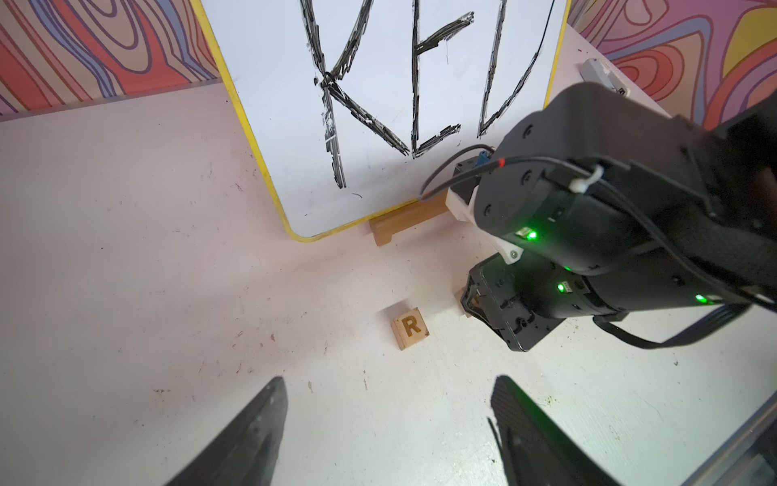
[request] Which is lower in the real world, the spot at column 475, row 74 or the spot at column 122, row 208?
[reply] spot at column 122, row 208
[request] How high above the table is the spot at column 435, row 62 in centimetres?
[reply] 17.0
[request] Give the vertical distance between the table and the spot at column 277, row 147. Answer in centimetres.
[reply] 14.1
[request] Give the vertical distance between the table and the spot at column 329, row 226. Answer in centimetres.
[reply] 6.1
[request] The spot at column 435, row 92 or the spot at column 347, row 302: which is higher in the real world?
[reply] spot at column 435, row 92
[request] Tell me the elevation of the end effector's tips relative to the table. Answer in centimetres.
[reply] 21.4
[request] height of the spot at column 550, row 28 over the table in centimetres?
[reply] 17.4
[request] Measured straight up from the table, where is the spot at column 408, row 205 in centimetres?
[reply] 4.8
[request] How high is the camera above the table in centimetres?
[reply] 32.1
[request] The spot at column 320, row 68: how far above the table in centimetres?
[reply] 18.3
